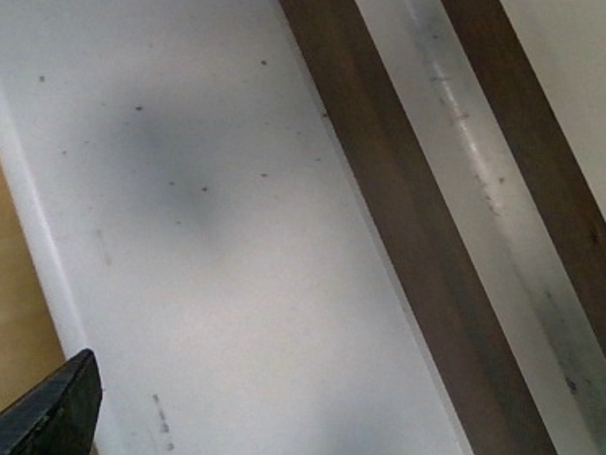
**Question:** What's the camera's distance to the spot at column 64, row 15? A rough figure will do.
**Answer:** 10 inches

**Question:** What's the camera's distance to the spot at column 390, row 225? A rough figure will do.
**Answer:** 10 inches

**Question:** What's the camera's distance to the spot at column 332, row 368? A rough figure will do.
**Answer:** 10 inches

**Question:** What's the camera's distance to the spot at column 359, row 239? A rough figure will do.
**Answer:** 10 inches

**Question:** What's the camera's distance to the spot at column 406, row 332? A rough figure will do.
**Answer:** 10 inches

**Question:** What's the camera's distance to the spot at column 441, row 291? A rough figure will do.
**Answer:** 9 inches

